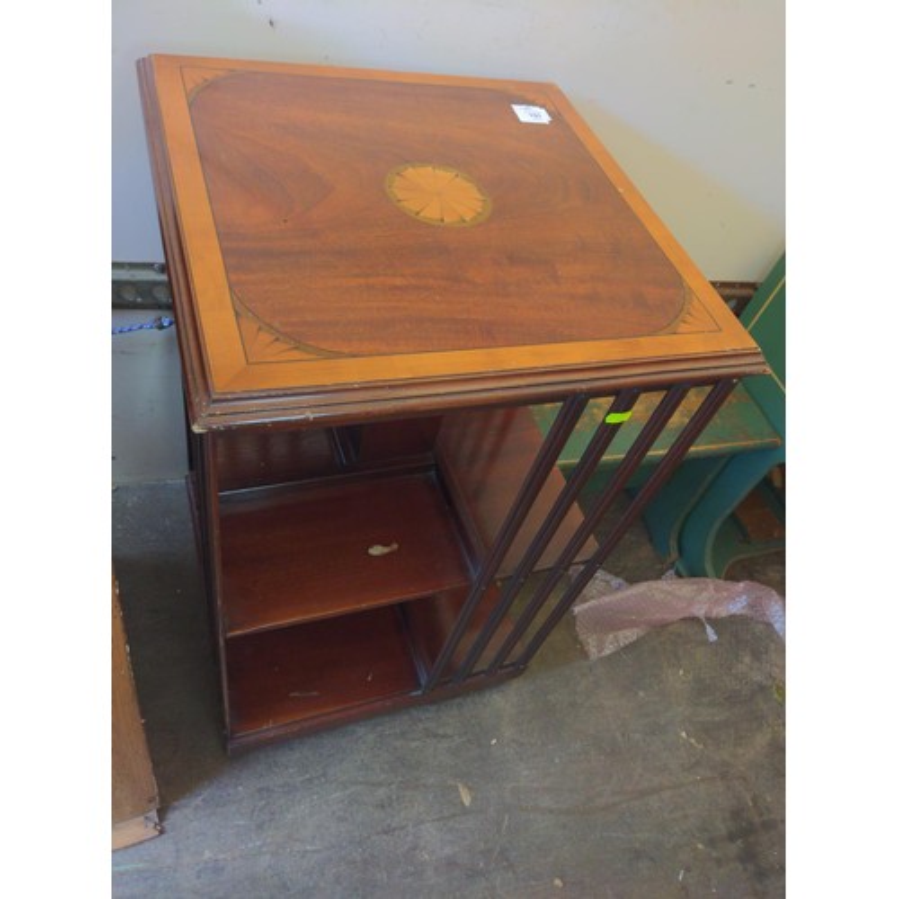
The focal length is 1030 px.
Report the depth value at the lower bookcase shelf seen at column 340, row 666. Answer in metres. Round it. Looks like 1.38 m.
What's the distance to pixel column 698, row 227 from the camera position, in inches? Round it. Maybe 58 in.
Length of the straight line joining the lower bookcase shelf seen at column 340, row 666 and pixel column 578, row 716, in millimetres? Estimated: 365 mm.
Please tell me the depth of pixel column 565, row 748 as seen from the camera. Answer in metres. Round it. 1.46 m.
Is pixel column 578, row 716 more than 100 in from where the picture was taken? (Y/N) N.
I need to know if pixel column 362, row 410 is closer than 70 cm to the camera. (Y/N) N.
